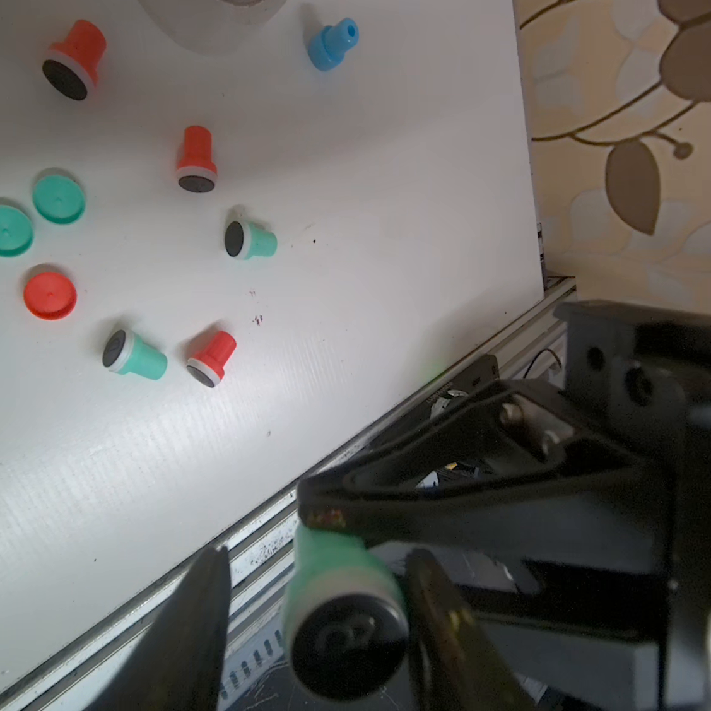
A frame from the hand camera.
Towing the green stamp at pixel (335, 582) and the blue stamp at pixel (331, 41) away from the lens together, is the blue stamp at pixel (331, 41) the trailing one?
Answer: No.
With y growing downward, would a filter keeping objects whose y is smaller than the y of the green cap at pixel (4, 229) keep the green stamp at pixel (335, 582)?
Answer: No.
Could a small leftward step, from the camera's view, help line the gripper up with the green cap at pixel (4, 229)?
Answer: Yes.
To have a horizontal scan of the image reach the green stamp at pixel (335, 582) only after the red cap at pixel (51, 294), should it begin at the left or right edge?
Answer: Left.
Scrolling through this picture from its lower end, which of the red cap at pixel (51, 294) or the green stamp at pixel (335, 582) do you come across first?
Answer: The green stamp.
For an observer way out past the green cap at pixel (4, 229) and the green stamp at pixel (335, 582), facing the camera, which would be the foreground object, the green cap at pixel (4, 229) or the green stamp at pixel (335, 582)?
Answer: The green cap.
